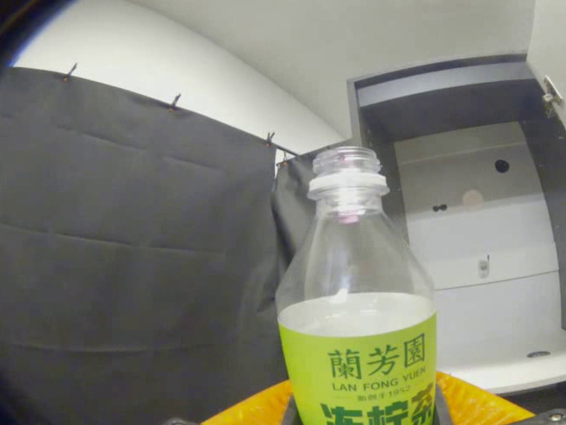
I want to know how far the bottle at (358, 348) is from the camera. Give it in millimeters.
~72 mm

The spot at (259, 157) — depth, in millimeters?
~1482 mm

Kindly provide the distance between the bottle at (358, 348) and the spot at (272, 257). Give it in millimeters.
~1193 mm

